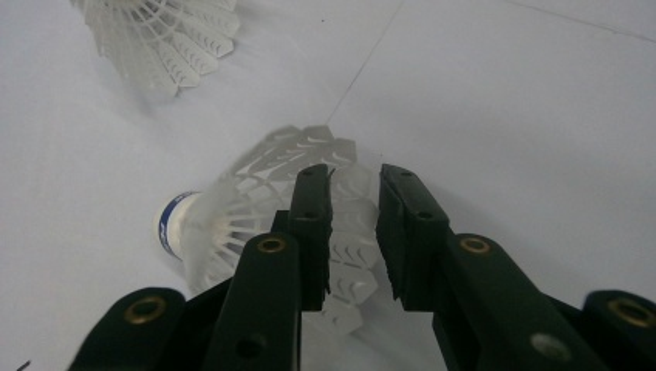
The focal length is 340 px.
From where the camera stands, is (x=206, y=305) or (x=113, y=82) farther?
(x=113, y=82)

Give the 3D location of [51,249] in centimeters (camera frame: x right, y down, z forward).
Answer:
(-12.0, 2.8, 14.5)

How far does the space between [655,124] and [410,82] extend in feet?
0.308

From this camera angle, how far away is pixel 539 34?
5.81 inches

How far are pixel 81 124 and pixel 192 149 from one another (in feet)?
0.210

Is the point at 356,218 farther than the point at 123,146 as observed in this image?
No

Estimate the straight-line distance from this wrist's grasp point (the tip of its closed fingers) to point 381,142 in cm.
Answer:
4.1

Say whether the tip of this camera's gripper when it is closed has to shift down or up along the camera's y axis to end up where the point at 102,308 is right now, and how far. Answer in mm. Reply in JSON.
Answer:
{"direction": "down", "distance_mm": 41}

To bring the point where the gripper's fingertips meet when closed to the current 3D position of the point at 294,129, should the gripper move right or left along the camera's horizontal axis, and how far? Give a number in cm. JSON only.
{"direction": "left", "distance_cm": 2.3}

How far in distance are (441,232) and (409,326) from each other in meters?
0.056

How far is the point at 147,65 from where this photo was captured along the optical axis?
16.9 cm

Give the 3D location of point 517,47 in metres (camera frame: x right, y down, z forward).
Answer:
(0.084, -0.062, 0.147)

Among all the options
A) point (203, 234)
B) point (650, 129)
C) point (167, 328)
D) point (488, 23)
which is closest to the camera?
point (167, 328)

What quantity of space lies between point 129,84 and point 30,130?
0.055 m

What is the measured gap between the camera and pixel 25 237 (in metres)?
0.149

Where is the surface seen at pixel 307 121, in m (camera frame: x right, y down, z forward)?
(-0.009, -0.029, 0.148)

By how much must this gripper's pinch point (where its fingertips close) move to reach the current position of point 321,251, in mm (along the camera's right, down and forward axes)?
(-10, 7, -36)

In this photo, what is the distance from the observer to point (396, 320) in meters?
0.118

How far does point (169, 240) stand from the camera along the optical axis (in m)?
0.126

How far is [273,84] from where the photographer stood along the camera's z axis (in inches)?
6.18

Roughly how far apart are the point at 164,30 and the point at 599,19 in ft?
0.680

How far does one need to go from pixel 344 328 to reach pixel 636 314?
74mm

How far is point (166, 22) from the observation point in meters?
0.178

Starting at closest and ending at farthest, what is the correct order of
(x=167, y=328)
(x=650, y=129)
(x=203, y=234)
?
1. (x=167, y=328)
2. (x=203, y=234)
3. (x=650, y=129)

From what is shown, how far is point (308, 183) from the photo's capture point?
0.095m

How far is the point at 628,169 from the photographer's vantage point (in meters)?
0.125

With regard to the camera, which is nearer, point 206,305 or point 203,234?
point 206,305
